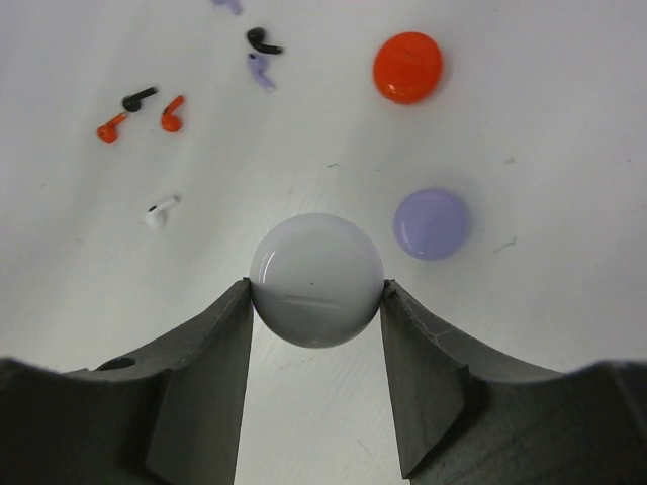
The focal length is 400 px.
Operator: If I'm looking through this camera, how far away is pixel (x=8, y=302)?
[A] 15.0 inches
[B] 10.6 inches
Robot: A
Operator: Find the distance between pixel (x=291, y=453) and the camera.
[A] 5.7 inches
[B] 12.0 inches
Robot: B
Operator: Find the depth of pixel (x=386, y=46).
[A] 6.3 inches
[B] 10.9 inches
Robot: B
Operator: Looking at this photo, what's the depth of pixel (x=466, y=382)?
[A] 1.6 inches
[B] 1.1 inches
[C] 2.5 inches
Robot: C
Operator: Find the depth of pixel (x=177, y=449).
[A] 5.4 inches
[B] 0.7 inches
[C] 1.4 inches
[D] 2.7 inches
Robot: D
Operator: camera to pixel (x=289, y=114) distance pls
[A] 45.7 inches
[B] 23.7 inches
[C] 12.3 inches
Robot: C
Operator: please estimate depth for pixel (x=242, y=27)
[A] 12.8 inches
[B] 7.4 inches
[C] 4.3 inches
[D] 21.9 inches
Robot: A
